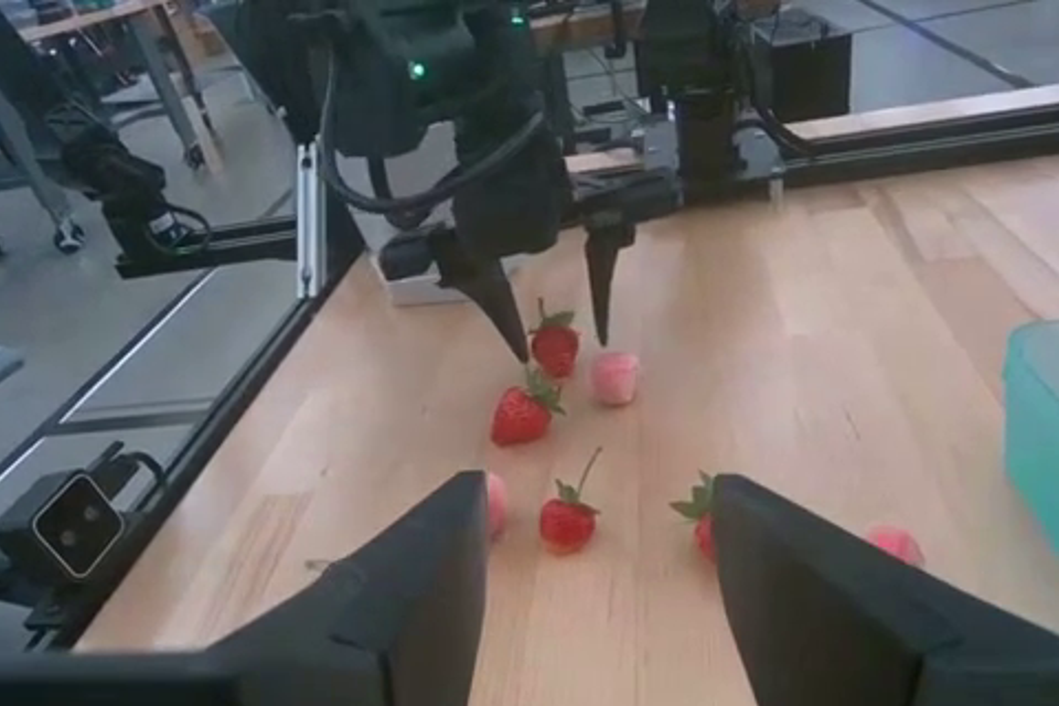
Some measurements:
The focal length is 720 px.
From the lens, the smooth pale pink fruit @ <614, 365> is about 0.43 m away.
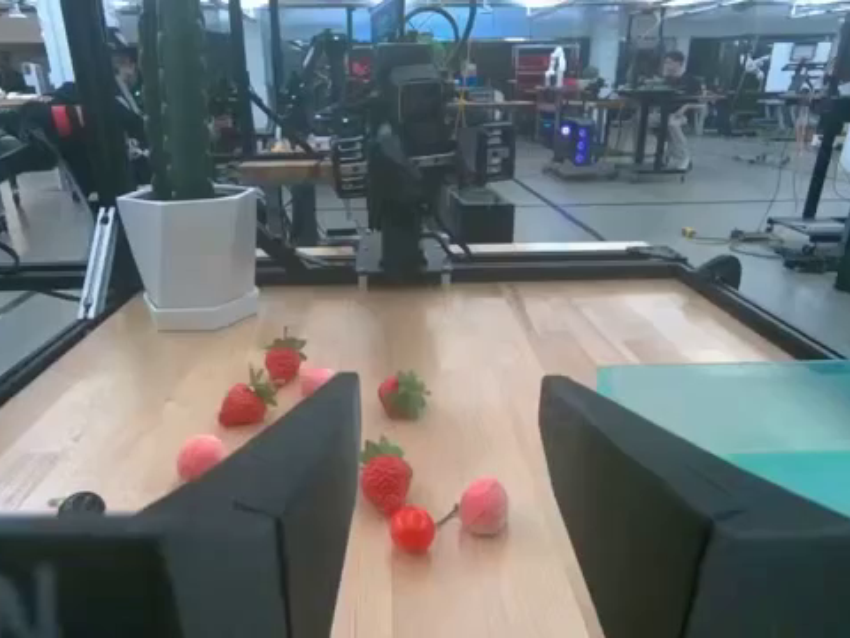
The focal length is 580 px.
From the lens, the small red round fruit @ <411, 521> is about 0.32 m away.
